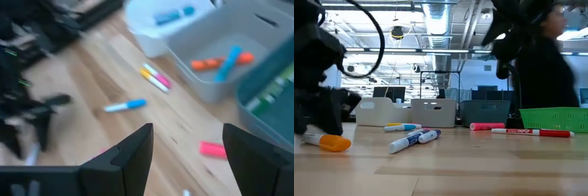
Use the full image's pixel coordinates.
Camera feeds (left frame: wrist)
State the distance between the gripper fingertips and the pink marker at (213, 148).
17.9 cm
